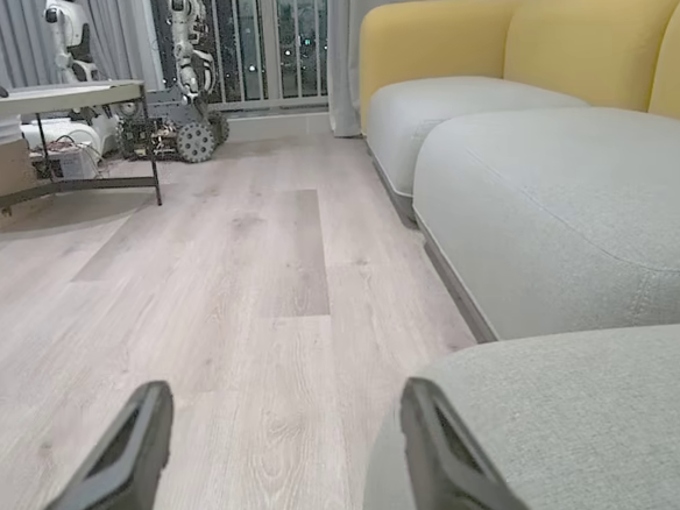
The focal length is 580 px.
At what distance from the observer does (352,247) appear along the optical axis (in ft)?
5.689

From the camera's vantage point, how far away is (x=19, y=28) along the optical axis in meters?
3.121

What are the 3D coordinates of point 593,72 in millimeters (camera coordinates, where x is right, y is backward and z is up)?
(766, -1911, 550)

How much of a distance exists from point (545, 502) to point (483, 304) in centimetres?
75.8

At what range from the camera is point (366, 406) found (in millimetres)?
987

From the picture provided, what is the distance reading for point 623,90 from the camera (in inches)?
68.63

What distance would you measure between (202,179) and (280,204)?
65.1 centimetres

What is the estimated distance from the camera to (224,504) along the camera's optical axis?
2.541 ft

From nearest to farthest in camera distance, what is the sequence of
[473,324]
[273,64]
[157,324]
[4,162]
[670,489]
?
[670,489]
[473,324]
[157,324]
[4,162]
[273,64]

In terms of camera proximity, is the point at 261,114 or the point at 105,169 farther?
the point at 261,114

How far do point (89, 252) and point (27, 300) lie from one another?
38.0cm

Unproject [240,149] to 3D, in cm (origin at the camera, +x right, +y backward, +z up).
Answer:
(-57.6, -337.7, 59.9)

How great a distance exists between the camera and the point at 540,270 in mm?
821

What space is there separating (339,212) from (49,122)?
1722mm

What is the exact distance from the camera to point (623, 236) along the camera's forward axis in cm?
72.9

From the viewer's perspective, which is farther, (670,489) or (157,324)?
(157,324)

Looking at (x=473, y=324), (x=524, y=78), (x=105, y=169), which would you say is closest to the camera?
(x=473, y=324)

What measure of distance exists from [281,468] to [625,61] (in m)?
1.499

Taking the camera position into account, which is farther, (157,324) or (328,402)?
(157,324)

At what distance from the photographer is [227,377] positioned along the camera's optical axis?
108.5 cm

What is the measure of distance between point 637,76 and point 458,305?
2.904ft

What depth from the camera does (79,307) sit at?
55.45 inches

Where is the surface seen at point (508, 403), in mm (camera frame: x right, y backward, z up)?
(112, -395, -100)
